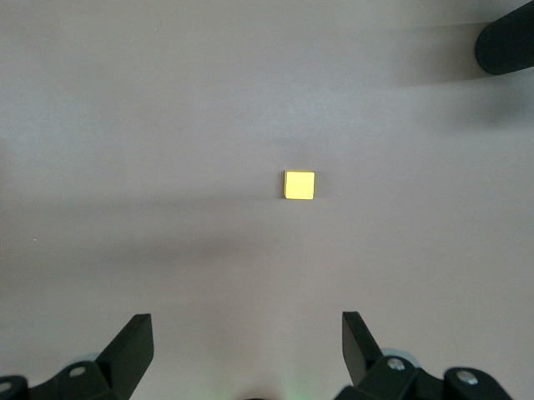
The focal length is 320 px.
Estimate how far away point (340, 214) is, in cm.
65.0
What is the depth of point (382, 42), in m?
0.592
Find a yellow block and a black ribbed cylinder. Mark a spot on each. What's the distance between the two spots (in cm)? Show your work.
Yellow block: pixel (299, 183), depth ≈ 58.7 cm
Black ribbed cylinder: pixel (505, 43), depth ≈ 52.5 cm
Offset in the image plane ≈ 40.3 cm
Depth offset = 58.7 − 52.5 = 6.2 cm
Total distance = √(offset in the image plane² + depth offset²) = √(40.3² + 6.2²) = 40.8 cm
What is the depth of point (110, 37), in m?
0.582
